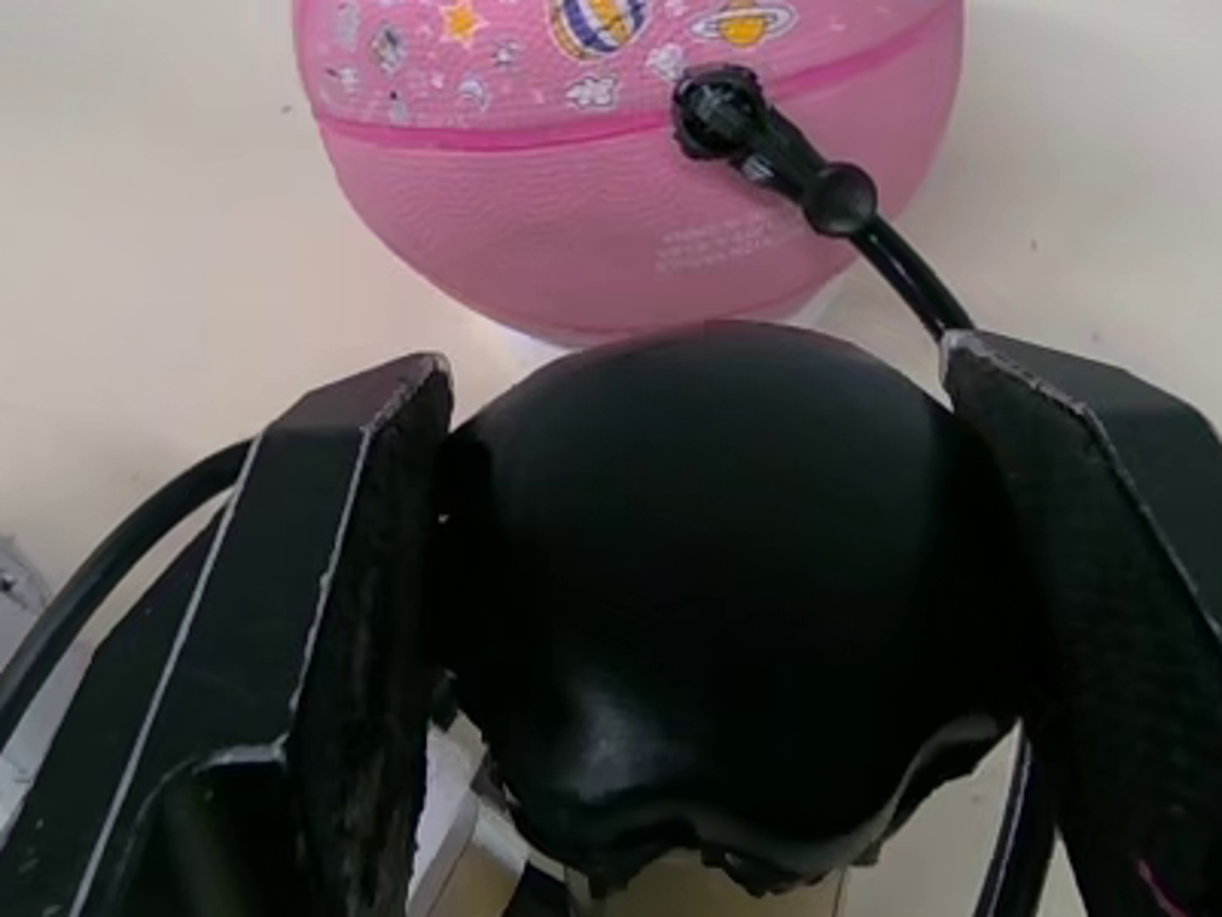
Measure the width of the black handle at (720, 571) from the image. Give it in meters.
about 0.040 m
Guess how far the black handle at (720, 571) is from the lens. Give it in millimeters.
about 77 mm
